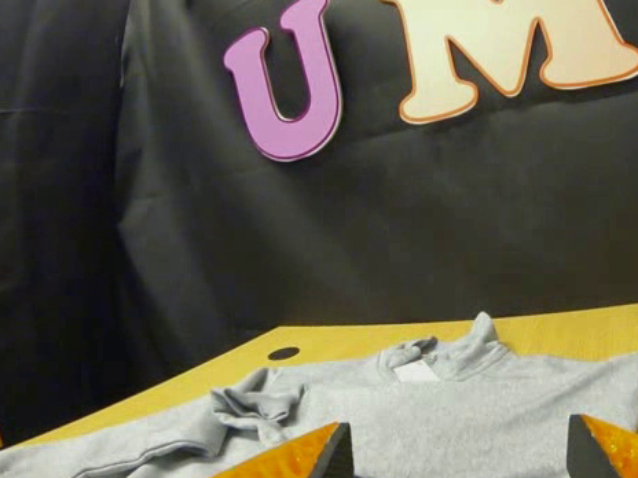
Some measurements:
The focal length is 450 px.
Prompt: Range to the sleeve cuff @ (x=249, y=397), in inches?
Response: Maybe 18.6 in.

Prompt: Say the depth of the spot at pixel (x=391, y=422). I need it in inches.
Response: It's about 14.9 in away.

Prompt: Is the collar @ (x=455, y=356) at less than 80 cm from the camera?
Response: yes

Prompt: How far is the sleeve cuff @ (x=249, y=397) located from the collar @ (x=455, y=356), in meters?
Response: Roughly 0.247 m.

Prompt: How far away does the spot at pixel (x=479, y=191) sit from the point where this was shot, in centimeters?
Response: Roughly 61.5 cm from the viewpoint.

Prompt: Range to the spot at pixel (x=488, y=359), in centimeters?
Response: That's 45.9 cm.

